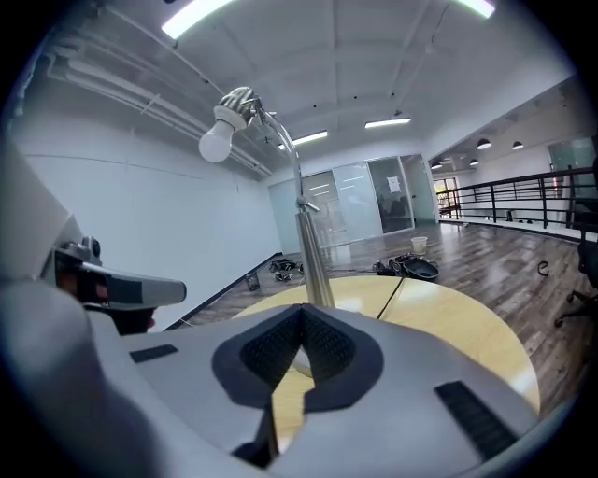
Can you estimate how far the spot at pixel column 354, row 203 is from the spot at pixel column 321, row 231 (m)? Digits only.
1.38
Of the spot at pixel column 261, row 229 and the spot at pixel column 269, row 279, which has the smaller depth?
spot at pixel column 269, row 279
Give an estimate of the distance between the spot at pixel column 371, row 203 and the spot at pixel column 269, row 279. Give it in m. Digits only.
3.61
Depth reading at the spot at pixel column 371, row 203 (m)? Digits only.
4.00
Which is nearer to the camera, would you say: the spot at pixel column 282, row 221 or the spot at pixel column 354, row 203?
spot at pixel column 354, row 203
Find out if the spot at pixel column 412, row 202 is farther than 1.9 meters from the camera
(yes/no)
Yes
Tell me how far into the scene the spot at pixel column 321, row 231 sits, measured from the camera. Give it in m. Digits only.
4.53
